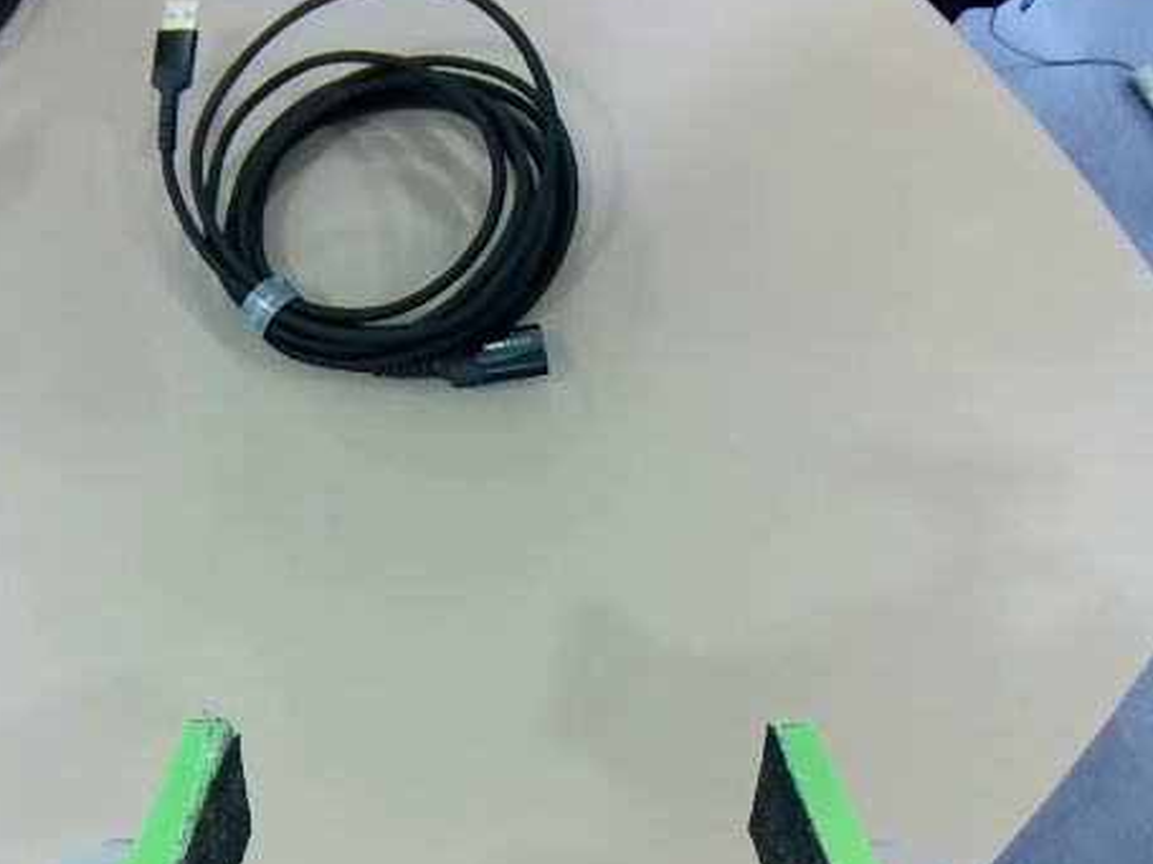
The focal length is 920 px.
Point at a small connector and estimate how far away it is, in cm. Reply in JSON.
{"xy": [513, 355], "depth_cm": 28.1}
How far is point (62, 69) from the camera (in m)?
0.30
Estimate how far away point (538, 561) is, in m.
0.30
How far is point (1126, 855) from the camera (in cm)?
118.3
